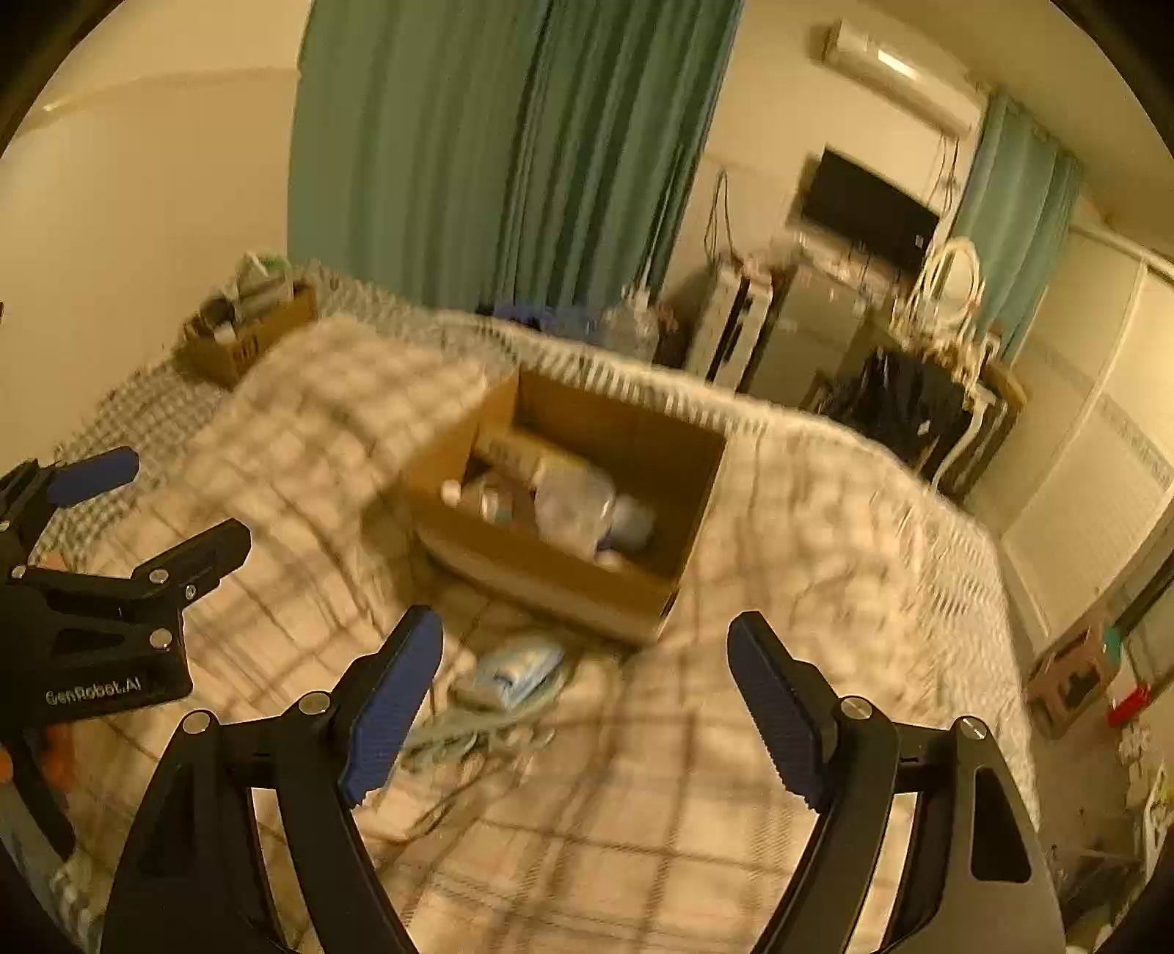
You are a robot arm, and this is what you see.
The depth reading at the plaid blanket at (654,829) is 17.7 centimeters.
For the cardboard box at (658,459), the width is 25.1 centimeters.
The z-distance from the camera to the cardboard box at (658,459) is 43.9 centimeters.
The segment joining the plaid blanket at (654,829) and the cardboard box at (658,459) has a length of 33.2 centimeters.
